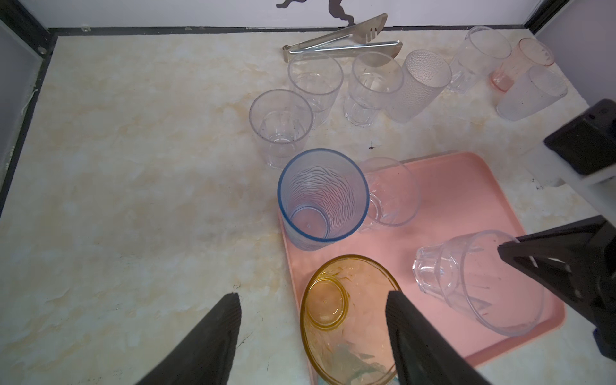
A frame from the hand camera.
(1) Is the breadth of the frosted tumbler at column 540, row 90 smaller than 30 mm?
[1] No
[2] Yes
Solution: 1
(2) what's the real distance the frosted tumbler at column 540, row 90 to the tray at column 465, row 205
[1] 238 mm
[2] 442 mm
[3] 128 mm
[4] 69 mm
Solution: 1
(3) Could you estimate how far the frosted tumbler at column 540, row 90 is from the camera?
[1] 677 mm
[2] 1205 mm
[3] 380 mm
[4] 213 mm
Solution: 3
